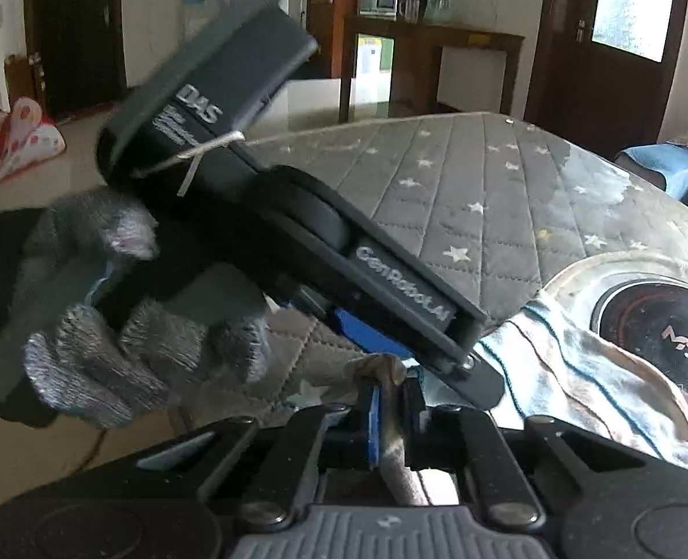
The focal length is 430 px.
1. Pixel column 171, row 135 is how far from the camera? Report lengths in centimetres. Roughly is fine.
13
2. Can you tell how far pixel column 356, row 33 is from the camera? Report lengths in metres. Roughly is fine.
2.43
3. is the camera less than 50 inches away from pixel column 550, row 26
nope
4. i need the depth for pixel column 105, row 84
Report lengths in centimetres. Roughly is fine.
351
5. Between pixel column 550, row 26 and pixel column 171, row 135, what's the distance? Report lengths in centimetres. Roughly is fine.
262
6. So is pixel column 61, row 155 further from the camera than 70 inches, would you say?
yep
